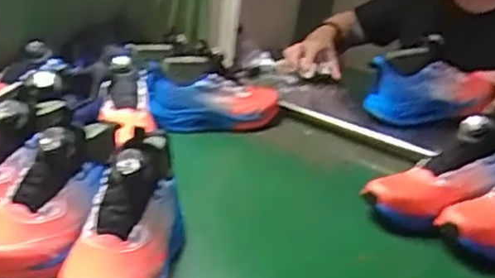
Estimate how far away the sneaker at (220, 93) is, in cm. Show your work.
Opposite edges: (148, 92), (277, 114)
Real span parallel to the image plane ≈ 22.9 cm
Span in pixels = √((277 - 148)² + (114 - 92)²) = 131 px
Focal length ≈ 630 px
Depth = focal length · real span / span in pixels = 630 · 22.9 / 131 = 110.1 cm
